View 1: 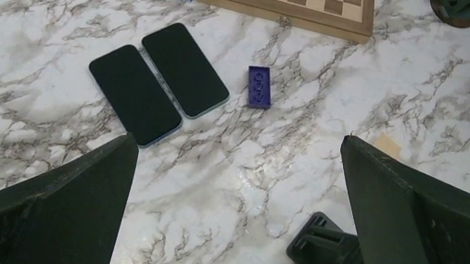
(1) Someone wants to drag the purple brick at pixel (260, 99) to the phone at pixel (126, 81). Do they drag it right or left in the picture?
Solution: left
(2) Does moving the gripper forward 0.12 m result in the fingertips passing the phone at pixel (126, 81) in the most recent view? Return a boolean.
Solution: false
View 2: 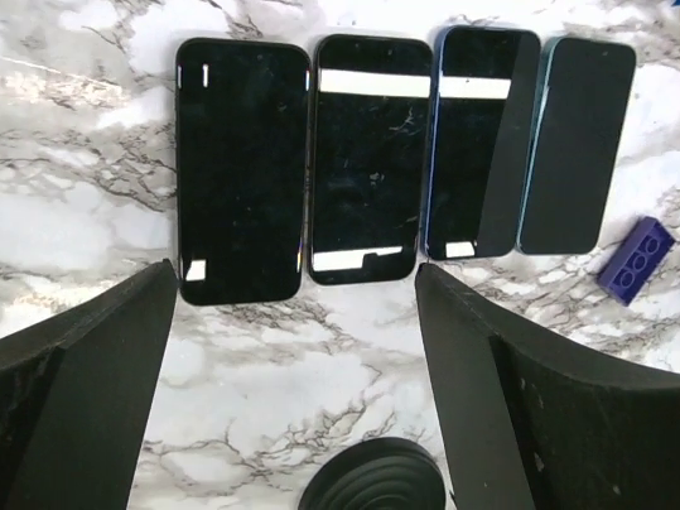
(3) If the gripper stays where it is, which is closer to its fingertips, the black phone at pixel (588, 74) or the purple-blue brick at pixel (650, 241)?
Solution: black phone
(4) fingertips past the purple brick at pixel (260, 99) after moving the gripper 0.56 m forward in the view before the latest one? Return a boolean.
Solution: true
